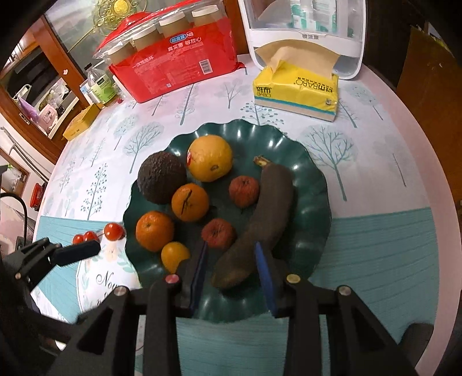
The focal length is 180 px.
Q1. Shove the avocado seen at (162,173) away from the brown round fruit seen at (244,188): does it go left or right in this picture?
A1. left

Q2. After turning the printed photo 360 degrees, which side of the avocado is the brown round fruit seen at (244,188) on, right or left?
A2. right

